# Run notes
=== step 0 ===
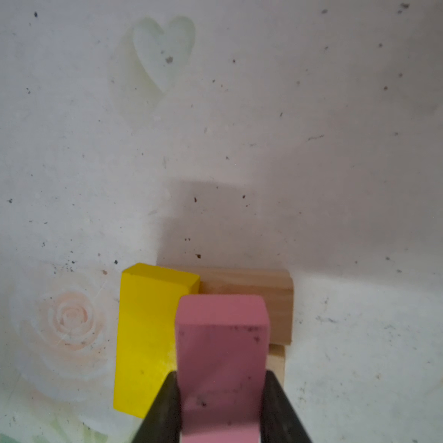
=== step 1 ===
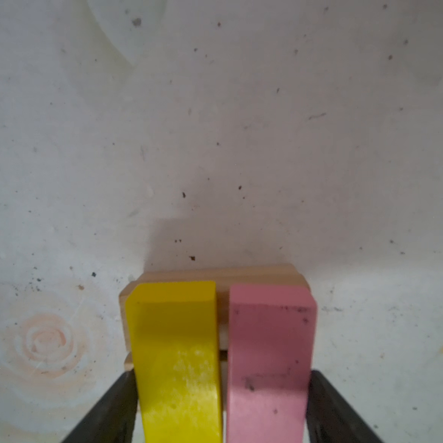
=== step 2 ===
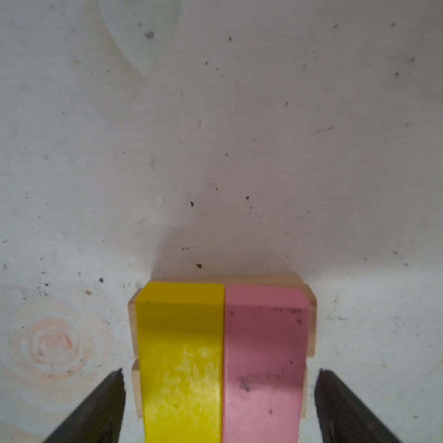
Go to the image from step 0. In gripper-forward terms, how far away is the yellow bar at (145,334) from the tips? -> Roughly 1.8 cm.
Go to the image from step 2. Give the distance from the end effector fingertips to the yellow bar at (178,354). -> I'd put it at 2.0 cm.
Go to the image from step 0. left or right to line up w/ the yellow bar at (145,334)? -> Confirmed: left.
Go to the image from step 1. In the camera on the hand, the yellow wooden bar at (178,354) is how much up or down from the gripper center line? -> Go 1.7 cm up.
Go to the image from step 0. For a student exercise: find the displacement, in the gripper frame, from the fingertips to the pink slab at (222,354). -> You'd move 0.1 cm right, 2.4 cm up and 0.7 cm back.
